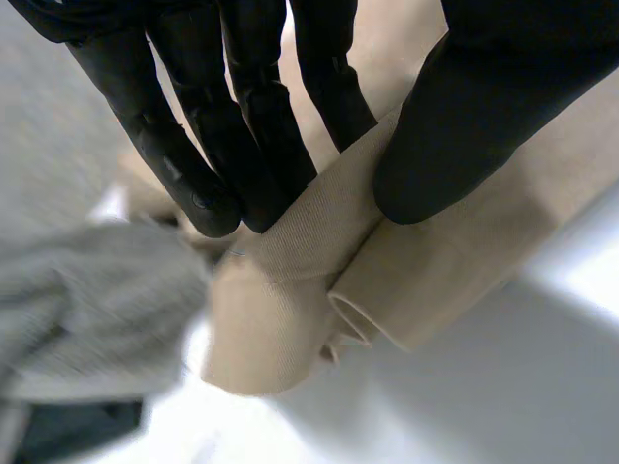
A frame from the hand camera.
**depth of pixel <572, 281>
A: 15.8 cm B: 9.6 cm C: 5.8 cm D: 26.2 cm**
A

**Need depth of pixel <565, 372> from the camera.
A: 29.0 cm B: 14.4 cm C: 7.2 cm**
B

**Distance between pixel <565, 372> and pixel <195, 413> please
A: 16.9 cm B: 30.7 cm**
A

**At what distance from the camera does pixel <397, 417> appear?
A: 38.5 cm B: 24.9 cm C: 10.3 cm D: 16.0 cm**
D

**Distance of pixel <195, 413> from camera < 10 cm?
A: No B: Yes**
A

**Compute the norm of the vector from pixel <572, 281> to pixel <411, 388>.
A: 7.9 cm B: 3.7 cm**
A

**camera to pixel <13, 182> distance pls
A: 59.5 cm B: 26.8 cm C: 18.0 cm D: 39.9 cm**
A

**Give an estimate of the distance between pixel <397, 417> and pixel <439, 438>. In centimeters, please.**
1.8 cm

